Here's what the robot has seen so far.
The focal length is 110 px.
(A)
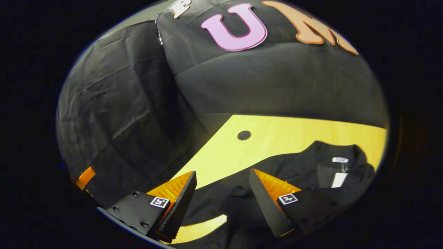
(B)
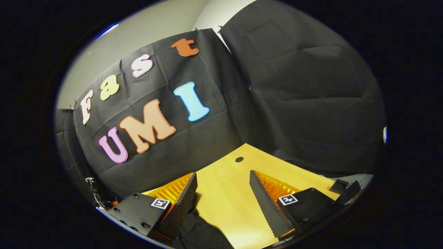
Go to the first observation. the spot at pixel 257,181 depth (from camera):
0.120 m
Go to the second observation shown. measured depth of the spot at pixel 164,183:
0.766 m
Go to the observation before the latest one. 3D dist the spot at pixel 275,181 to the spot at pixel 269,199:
0.030 m
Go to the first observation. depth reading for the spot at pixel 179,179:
0.116 m
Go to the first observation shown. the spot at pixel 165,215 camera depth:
0.053 m
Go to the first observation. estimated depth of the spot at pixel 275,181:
0.101 m
